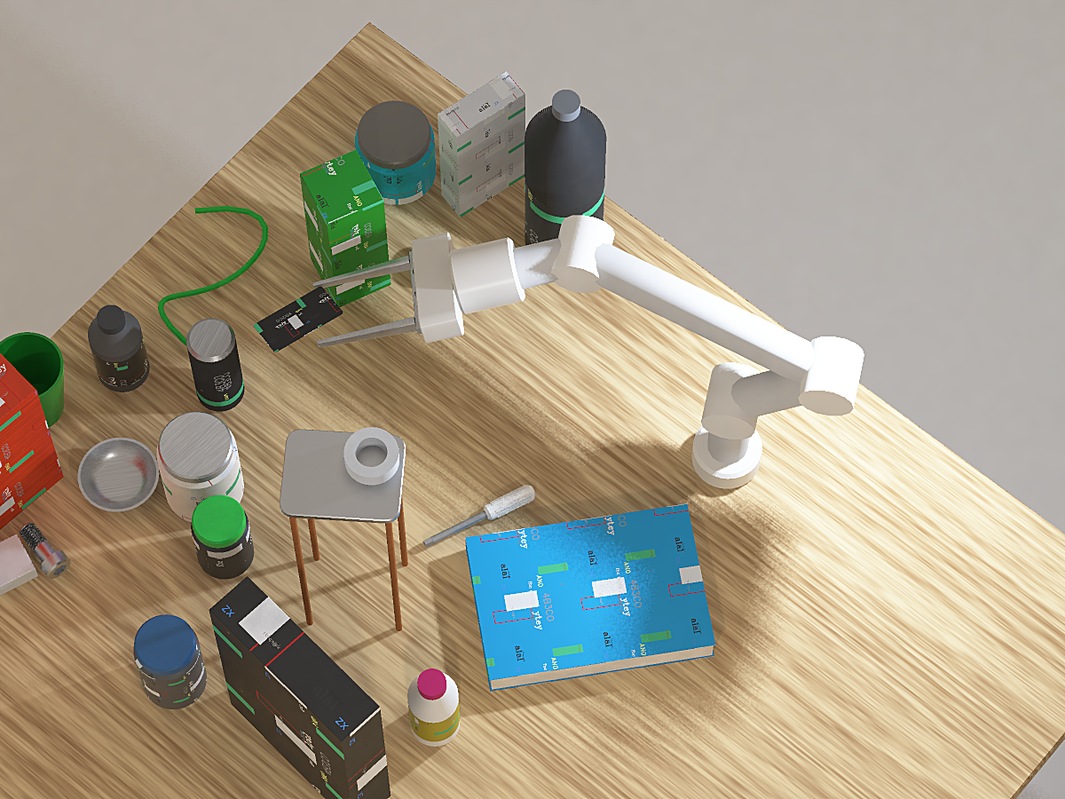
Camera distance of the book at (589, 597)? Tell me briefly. The distance from the camera to the book at (589, 597) is 11.8 feet.
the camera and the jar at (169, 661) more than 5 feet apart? Yes.
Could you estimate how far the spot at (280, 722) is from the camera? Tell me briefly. The distance between the lens and the spot at (280, 722) is 11.3 feet.
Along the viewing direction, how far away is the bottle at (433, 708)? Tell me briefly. Relative to the camera, the bottle at (433, 708) sits at a depth of 11.4 feet.
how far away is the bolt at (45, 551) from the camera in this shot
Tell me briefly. Along the camera's viewing axis, the bolt at (45, 551) is 11.9 feet out.
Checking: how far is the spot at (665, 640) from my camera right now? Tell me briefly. The spot at (665, 640) lies at roughly 11.7 feet from the camera.
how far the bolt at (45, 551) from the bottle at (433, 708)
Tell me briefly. Straight-line distance, the bolt at (45, 551) to the bottle at (433, 708): 1.6 feet.
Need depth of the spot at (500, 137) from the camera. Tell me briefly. Seen from the camera, the spot at (500, 137) lies at a depth of 12.2 feet.
